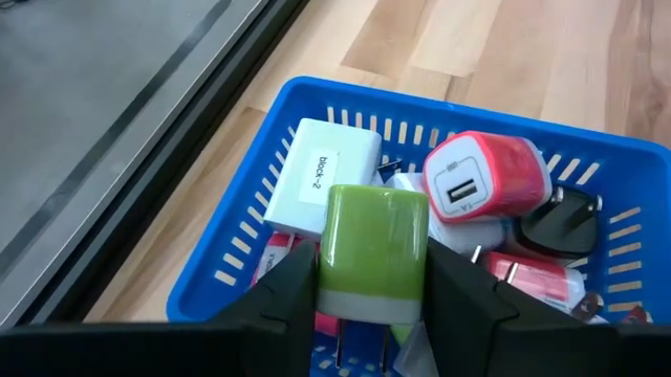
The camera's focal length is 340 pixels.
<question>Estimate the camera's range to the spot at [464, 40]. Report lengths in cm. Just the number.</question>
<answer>23.1</answer>
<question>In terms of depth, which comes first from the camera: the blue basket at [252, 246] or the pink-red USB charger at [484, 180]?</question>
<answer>pink-red USB charger</answer>
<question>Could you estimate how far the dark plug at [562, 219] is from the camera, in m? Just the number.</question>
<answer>0.129</answer>
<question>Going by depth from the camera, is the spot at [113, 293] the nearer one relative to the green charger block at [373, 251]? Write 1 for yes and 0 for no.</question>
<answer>0</answer>
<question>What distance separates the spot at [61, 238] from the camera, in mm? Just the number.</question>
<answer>174</answer>
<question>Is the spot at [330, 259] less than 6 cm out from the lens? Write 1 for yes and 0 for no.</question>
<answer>0</answer>
